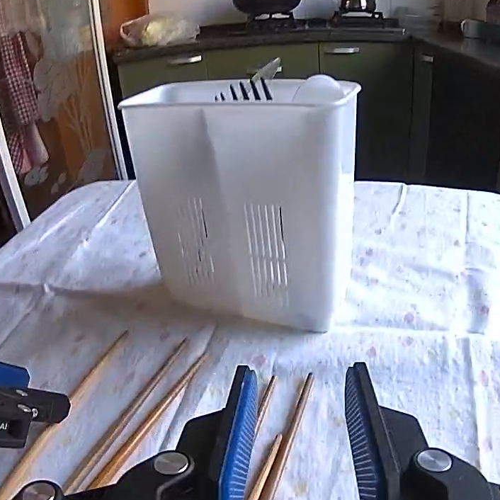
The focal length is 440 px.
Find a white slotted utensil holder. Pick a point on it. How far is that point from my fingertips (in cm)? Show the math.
Where the fingertips would meet: pixel (300, 396), depth ≈ 12.9 cm
White slotted utensil holder: pixel (243, 205), depth ≈ 25.7 cm
Ahead = object depth − fingertip depth = 25.7 − 12.9 = 12.8 cm
Right of the fingertips ≈ -3.2 cm
Down from the fingertips ≈ -7.8 cm
Total distance = √(ahead² + right² + down²) = √(12.8² + (-3.2)² + (-7.8)²) = 15.3 cm
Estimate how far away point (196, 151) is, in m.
0.244
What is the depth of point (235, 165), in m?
0.241
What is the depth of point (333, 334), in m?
0.300
